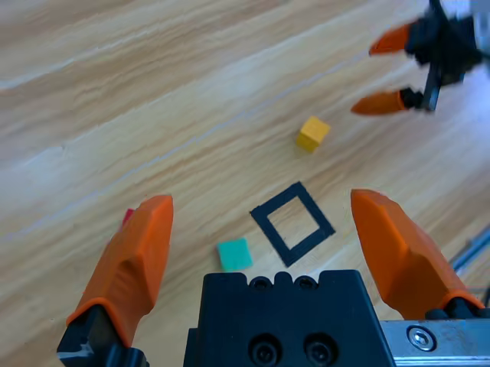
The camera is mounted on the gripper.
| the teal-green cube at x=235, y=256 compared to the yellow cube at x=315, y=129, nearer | The teal-green cube |
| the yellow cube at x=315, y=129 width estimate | 39 mm |
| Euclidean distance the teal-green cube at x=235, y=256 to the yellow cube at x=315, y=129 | 243 mm |
